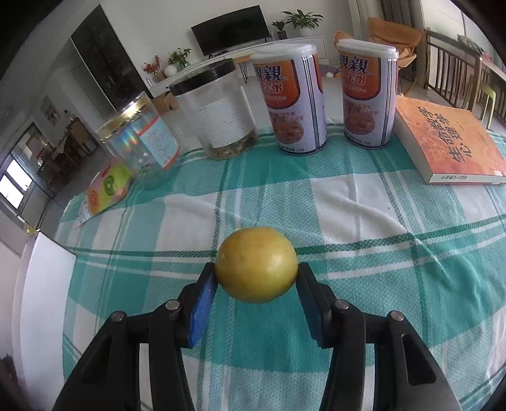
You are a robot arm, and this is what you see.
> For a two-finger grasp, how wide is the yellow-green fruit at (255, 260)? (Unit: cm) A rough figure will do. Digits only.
4
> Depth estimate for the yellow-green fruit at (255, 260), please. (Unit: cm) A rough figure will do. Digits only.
9
